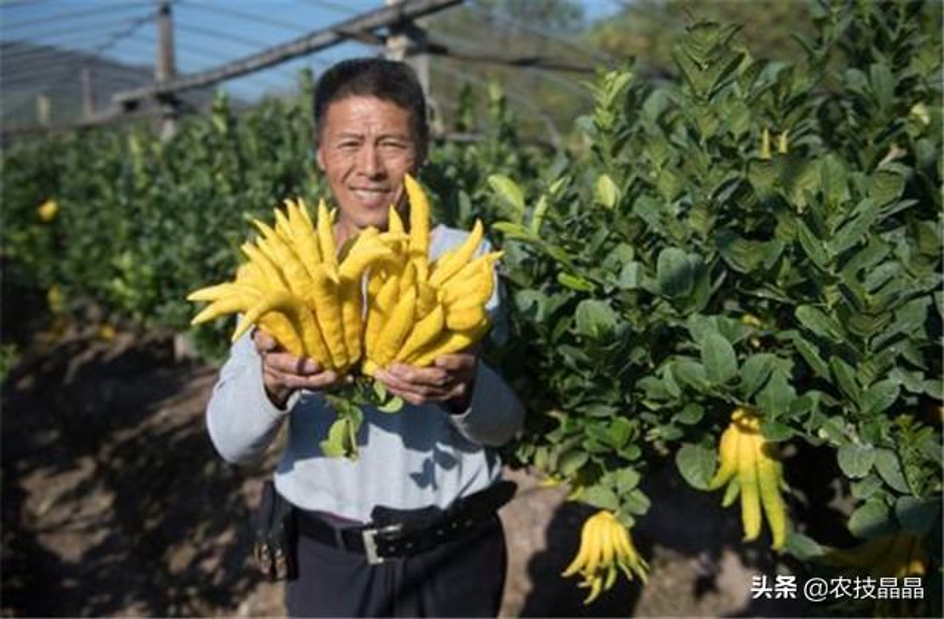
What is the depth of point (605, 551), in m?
1.70
